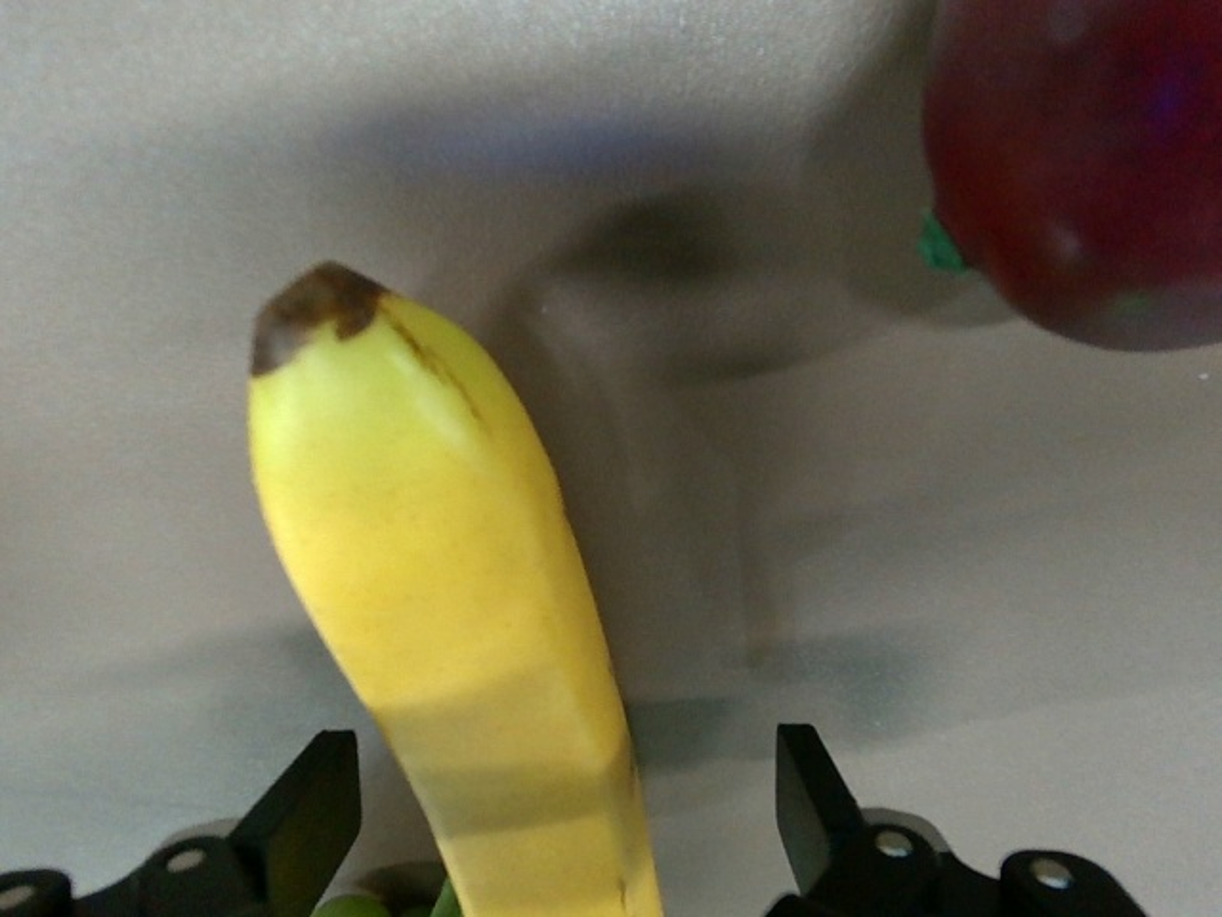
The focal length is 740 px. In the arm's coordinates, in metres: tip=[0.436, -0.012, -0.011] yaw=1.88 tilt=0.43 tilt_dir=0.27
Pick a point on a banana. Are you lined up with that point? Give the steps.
Banana: at (405, 478)
Where the gripper would land: (570, 746)
Offset right in the picture ≈ -0.011 m
Offset up in the picture ≈ 0.093 m
Picture right, in the arm's axes = (cos(yaw), sin(yaw)) = (cos(1.88), sin(1.88)) = (-0.304, 0.953)
Picture up, in the arm's axes = (-sin(yaw), cos(yaw)) = (-0.953, -0.304)
Move = offset right × picture right + offset up × picture up = -0.011 × (-0.304, 0.953) + 0.093 × (-0.953, -0.304) = (-0.085, -0.039) m
New position = tip + move = (0.436, -0.012) + (-0.085, -0.039) = (0.351, -0.051) m
Length of the move = √((-0.085)² + (-0.039)²) = 0.094 m
Lined up (within 0.02 m)? 0.094 ≥ 0.02, so no
